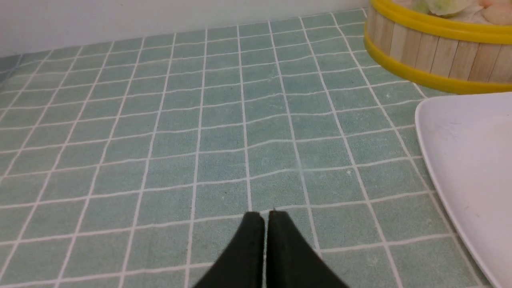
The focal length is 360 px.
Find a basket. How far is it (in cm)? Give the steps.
Location: (432, 52)
Edges: (431, 87), (446, 18)
Size in the image = √((446 − 431)² + (87 − 18)²) = 71 px
Actual size ≈ 7.1 cm
Depth = focal length × actual size ÷ size in the image = 360 × 7.1 ÷ 71 = 36.0 cm
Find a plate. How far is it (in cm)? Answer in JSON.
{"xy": [472, 160], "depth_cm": 30.1}
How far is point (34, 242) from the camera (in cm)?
28.8
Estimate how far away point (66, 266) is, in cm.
26.9
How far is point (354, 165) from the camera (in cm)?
31.8
